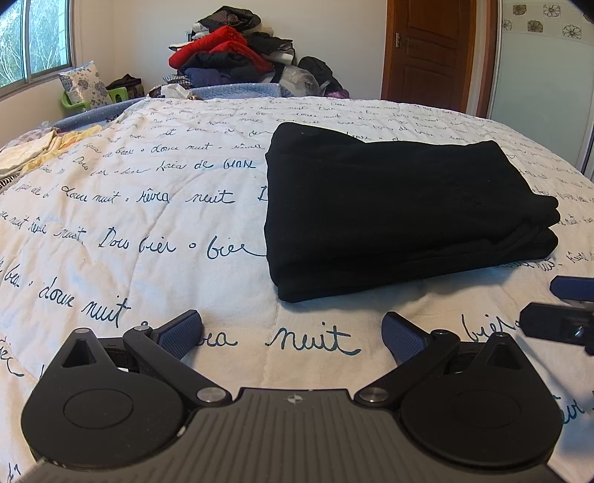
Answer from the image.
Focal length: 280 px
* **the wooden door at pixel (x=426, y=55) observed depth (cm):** 181.0
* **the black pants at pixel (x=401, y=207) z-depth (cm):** 18.6
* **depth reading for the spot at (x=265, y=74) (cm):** 174.4
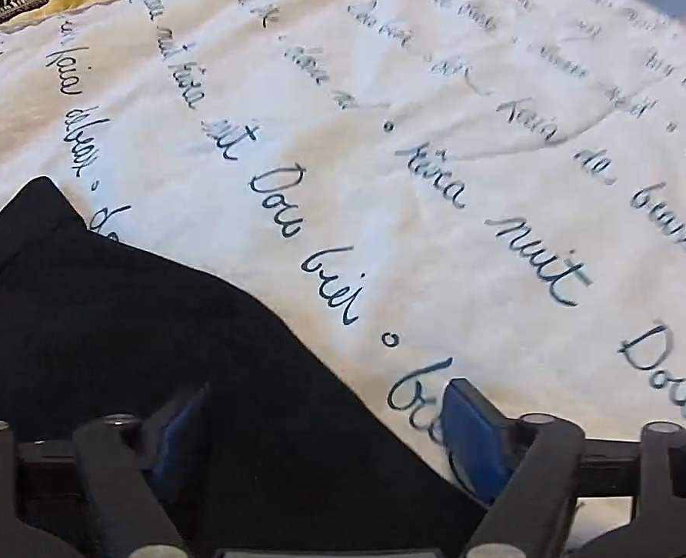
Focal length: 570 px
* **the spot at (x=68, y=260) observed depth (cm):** 19.8
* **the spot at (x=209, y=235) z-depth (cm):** 22.6
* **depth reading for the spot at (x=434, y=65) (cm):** 31.6
